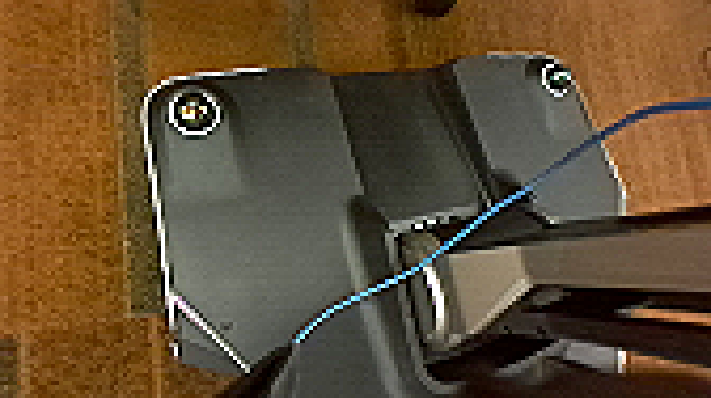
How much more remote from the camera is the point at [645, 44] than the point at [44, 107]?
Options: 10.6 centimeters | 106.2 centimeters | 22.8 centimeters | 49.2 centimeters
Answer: 49.2 centimeters
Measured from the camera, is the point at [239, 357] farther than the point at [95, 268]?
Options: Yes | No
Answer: No
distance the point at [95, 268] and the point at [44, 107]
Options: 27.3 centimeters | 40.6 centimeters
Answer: 27.3 centimeters
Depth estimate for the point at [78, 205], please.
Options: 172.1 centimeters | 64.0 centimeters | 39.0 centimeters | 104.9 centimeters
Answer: 64.0 centimeters
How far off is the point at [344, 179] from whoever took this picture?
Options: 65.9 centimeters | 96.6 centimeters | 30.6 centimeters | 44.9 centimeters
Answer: 44.9 centimeters
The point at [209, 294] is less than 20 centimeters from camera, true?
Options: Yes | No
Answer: No
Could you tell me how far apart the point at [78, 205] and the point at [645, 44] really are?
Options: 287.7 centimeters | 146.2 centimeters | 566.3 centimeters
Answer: 146.2 centimeters
